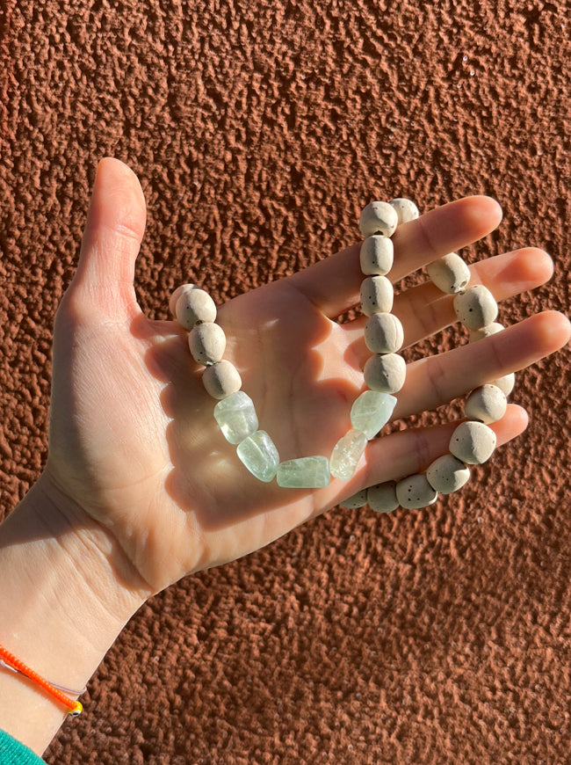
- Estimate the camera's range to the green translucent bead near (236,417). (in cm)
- 38.9 cm.
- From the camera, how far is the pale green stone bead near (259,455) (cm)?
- 39.1 cm.
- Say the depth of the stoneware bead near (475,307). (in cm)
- 39.9 cm.
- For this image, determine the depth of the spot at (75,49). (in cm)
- 45.2 cm.
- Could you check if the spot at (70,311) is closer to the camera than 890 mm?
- Yep.
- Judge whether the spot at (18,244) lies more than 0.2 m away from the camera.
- Yep.
